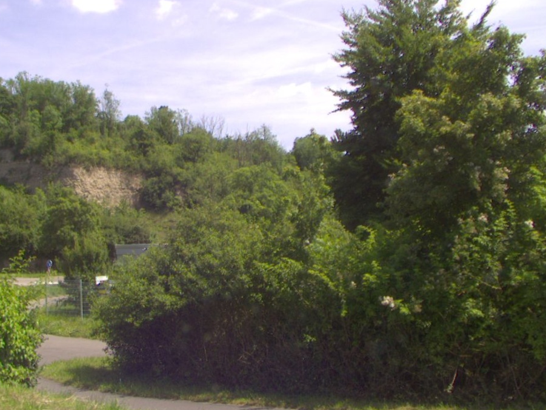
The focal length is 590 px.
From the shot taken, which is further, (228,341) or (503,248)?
(228,341)

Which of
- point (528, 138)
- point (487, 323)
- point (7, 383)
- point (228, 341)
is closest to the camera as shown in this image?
point (7, 383)

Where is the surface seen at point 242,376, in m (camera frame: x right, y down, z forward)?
(-0.67, 3.71, 13.24)

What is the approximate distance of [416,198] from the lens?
12.8 metres

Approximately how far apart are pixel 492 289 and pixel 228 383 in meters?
5.85

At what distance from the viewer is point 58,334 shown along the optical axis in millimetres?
26382

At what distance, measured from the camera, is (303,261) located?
45.1 ft

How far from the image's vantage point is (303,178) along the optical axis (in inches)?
553

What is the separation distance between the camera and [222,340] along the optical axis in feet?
48.2

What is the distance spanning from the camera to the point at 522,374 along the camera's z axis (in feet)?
35.6

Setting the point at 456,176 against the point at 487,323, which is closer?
the point at 487,323

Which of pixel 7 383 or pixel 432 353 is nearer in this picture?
pixel 7 383

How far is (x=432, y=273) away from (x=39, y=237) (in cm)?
5979

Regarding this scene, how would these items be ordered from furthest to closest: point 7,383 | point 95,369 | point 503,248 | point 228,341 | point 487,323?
point 95,369 → point 228,341 → point 503,248 → point 487,323 → point 7,383

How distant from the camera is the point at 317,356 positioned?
12512 millimetres

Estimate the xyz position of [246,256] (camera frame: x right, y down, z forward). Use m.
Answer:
(-0.63, 1.14, 13.94)

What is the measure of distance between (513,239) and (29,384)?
9451 millimetres

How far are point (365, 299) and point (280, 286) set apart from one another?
7.41 ft

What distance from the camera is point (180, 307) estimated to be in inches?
536

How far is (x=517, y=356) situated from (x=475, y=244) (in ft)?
7.29

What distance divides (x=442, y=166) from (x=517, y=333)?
317 cm

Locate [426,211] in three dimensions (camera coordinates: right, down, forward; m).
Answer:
(3.41, 0.19, 14.40)

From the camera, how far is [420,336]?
11984 millimetres
